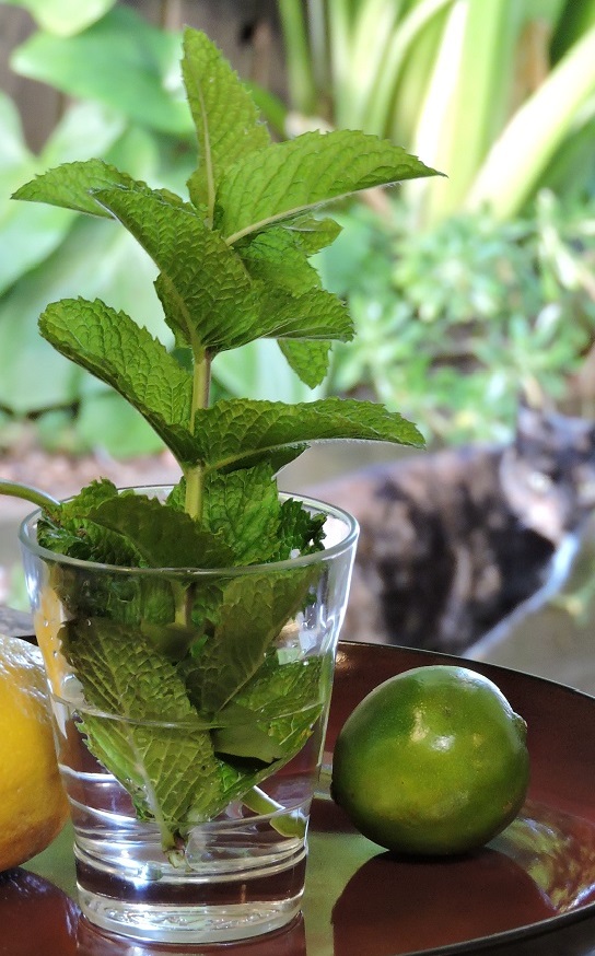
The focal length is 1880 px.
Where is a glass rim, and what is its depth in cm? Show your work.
Position in the image: (202, 573)
Endpoints: (28, 550), (357, 537)
Span in pixels = sqrt((357 - 28)**2 + (550 - 537)**2) = 329 px
Actual span ~ 8.4 cm
Distance from the camera = focal length * actual span / span in pixels = 1880 * 8.4 / 329 = 48.0 cm
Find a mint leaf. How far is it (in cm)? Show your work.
Position in the image: (214, 281)
Endpoints: (96, 194), (343, 336)
Span in pixels = sqrt((343 - 96)**2 + (336 - 194)**2) = 285 px
Actual span ~ 7.0 cm
Distance from the camera = focal length * actual span / span in pixels = 1880 * 7.0 / 285 = 46.2 cm
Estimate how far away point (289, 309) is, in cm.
47.2
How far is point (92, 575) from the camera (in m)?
0.46
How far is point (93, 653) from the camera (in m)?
0.47
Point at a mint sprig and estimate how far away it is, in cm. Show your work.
Position in the image: (213, 451)
Endpoints: (170, 844), (219, 51)
Span in pixels = sqrt((219 - 170)**2 + (844 - 51)**2) = 795 px
Actual span ~ 19.8 cm
Distance from the camera = focal length * actual span / span in pixels = 1880 * 19.8 / 795 = 46.8 cm
